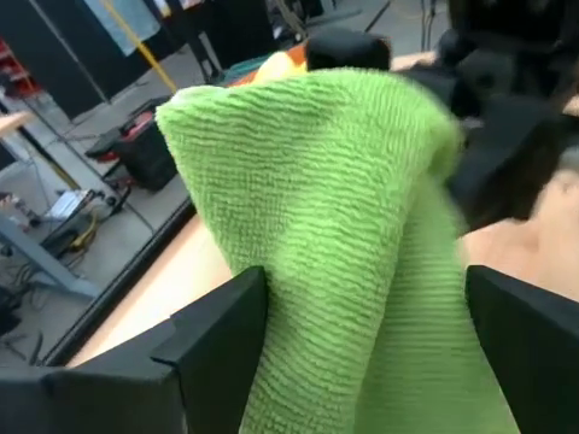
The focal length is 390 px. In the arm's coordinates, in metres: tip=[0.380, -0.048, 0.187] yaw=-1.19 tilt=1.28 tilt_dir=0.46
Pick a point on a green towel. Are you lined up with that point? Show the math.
Green towel: at (316, 152)
Spot straight below the gripper: (365, 289)
Offset right in the picture ≈ -0.004 m
Offset up in the picture ≈ 0.021 m
Picture right, in the arm's axes = (cos(yaw), sin(yaw)) = (cos(-1.19), sin(-1.19)) = (0.372, -0.928)
Picture up, in the arm's axes = (-sin(yaw), cos(yaw)) = (0.928, 0.372)
Move = offset right × picture right + offset up × picture up = -0.004 × (0.372, -0.928) + 0.021 × (0.928, 0.372) = (0.018, 0.012) m
New position = tip + move = (0.380, -0.048) + (0.018, 0.012) = (0.398, -0.036) m
Distance to move = √(0.018² + 0.012²) = 0.022 m
Lined up (within 0.02 m)? 0.022 ≥ 0.02, so no
